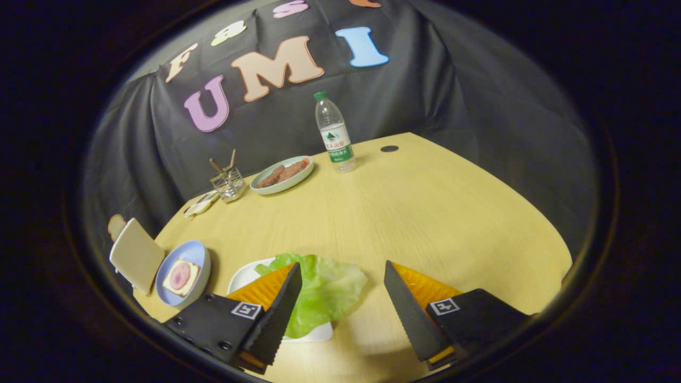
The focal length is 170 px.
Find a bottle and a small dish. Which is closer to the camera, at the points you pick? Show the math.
Bottle: pixel (327, 113), depth ≈ 36.6 cm
Small dish: pixel (284, 185), depth ≈ 44.1 cm
Comparison: 36.6 < 44.1
Answer: bottle
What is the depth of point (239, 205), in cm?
46.3
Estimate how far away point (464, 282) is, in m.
0.138
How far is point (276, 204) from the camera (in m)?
0.409
